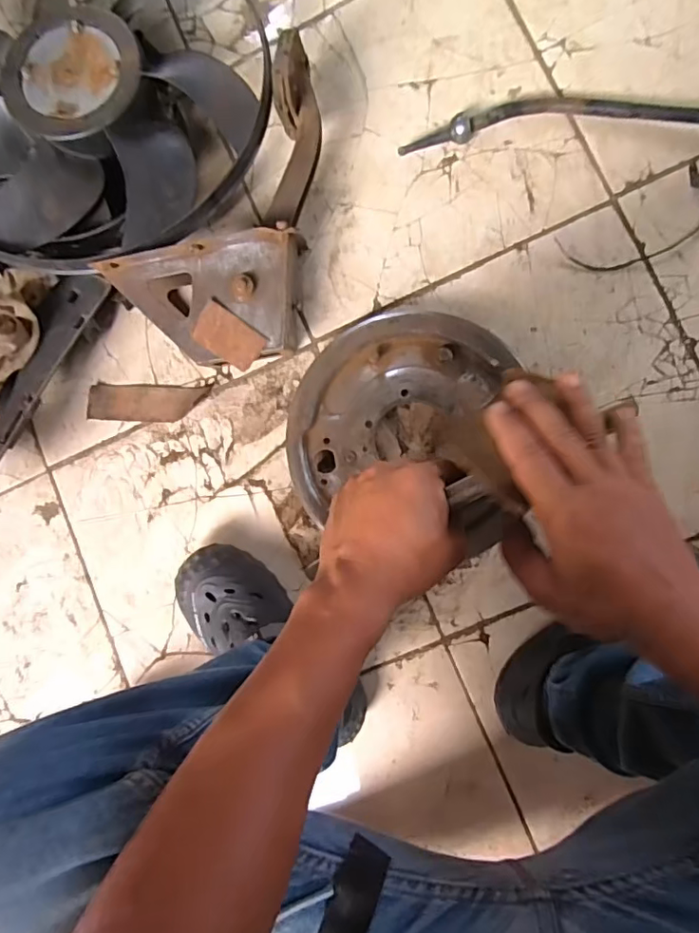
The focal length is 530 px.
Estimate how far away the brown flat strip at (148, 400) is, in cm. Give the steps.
Endpoints: (88, 393), (209, 395)
Real size ≈ 16.3 cm
Size in pixels = √((209 − 88)² + (395 − 393)²) = 121 px
Distance = focal length × real size ÷ size in pixels = 530 × 16.3 ÷ 121 = 71.4 cm
